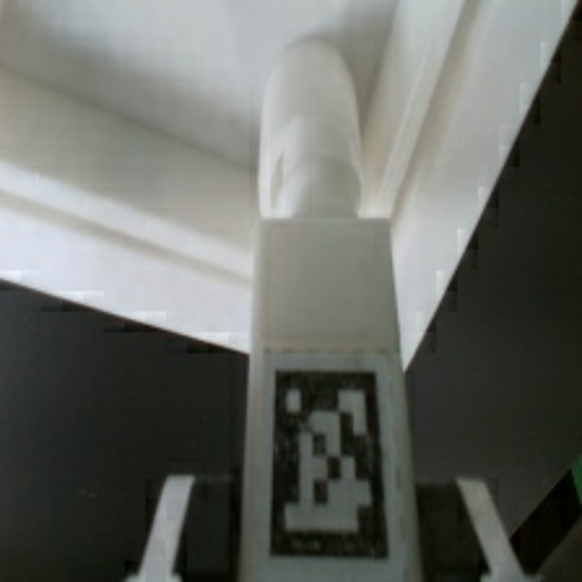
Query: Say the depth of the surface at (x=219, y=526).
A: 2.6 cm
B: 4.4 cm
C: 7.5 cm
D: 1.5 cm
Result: C
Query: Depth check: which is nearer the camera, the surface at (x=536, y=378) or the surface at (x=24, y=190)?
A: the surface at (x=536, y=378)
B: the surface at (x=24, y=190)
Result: B
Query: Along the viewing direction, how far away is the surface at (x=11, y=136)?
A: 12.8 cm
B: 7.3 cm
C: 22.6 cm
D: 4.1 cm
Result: A
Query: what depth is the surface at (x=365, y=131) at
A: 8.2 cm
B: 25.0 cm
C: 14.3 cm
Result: C
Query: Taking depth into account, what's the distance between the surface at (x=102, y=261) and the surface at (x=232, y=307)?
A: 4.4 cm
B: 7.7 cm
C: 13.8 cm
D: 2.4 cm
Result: A
